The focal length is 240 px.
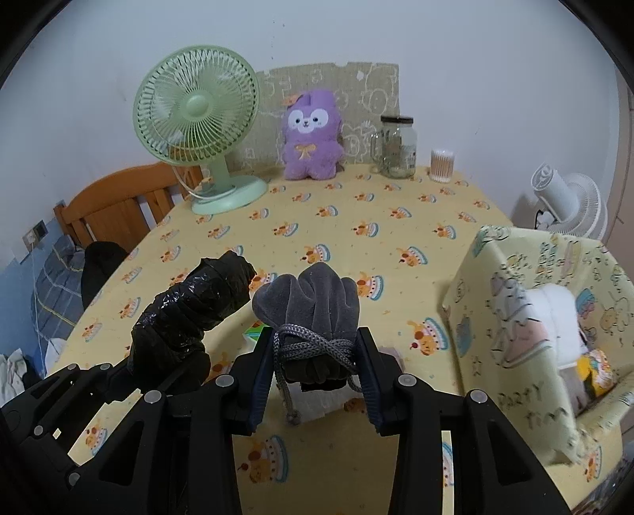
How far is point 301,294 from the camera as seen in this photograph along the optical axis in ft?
0.358

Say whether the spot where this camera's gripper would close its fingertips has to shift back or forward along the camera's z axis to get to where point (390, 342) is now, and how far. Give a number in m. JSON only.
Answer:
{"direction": "forward", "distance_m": 0.068}

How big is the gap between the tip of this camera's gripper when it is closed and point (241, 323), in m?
0.124

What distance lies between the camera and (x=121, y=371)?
0.094 meters

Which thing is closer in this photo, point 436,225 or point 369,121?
point 436,225

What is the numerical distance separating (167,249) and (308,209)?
0.249 m

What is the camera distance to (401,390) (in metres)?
0.070

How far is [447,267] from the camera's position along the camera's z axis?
25.8 cm

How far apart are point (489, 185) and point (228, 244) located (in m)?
0.727

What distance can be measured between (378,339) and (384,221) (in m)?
0.209

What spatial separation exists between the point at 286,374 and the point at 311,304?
0.117 ft

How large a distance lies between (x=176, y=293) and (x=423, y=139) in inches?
25.57

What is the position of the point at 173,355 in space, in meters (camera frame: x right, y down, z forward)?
(-0.077, 0.045, 0.111)

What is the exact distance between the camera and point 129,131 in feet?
1.672

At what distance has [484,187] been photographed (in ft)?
1.888

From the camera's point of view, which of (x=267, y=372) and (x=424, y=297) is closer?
(x=267, y=372)

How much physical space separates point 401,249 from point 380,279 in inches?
2.57

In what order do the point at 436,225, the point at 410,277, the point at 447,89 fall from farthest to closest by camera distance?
the point at 447,89 > the point at 436,225 > the point at 410,277

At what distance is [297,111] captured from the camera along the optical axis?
0.460 metres

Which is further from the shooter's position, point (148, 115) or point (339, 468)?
point (148, 115)

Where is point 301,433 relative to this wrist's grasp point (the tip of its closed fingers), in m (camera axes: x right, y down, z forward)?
(-0.011, 0.076, 0.016)

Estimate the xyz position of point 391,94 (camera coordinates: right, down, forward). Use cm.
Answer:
(18.7, -43.9, 45.8)

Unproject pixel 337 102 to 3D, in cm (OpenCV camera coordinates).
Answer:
(5.5, -41.6, 49.0)

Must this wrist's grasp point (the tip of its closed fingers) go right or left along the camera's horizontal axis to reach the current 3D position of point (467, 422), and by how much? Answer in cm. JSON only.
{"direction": "right", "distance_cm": 4.7}

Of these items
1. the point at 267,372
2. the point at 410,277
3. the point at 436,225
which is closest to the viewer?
the point at 267,372

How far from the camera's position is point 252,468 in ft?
0.409

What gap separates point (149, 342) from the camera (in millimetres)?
102
